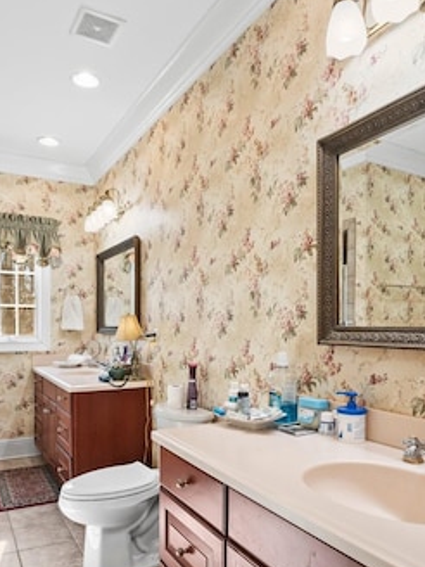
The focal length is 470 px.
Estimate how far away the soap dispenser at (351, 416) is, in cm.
149.5
